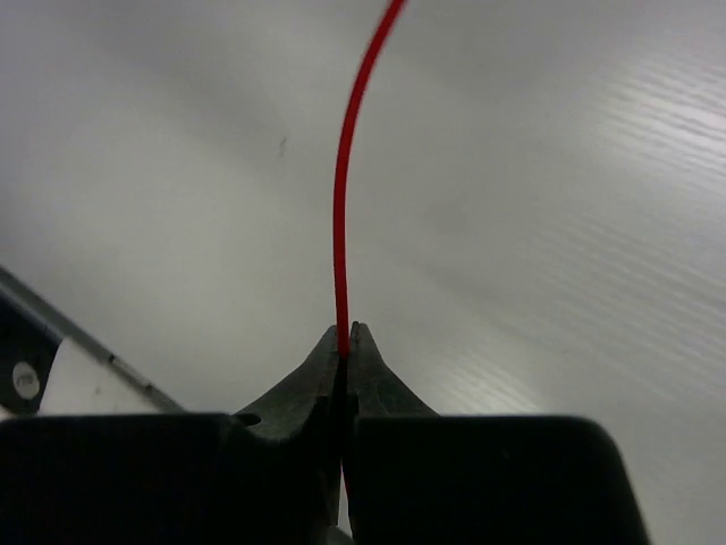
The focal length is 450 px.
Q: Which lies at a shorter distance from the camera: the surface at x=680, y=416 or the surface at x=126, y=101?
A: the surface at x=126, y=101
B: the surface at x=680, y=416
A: B
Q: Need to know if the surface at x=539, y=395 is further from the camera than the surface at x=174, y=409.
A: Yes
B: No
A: B
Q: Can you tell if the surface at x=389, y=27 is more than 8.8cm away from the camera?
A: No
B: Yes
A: B
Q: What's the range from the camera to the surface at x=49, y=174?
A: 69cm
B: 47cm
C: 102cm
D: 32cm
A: D
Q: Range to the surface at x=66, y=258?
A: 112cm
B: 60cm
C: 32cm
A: C
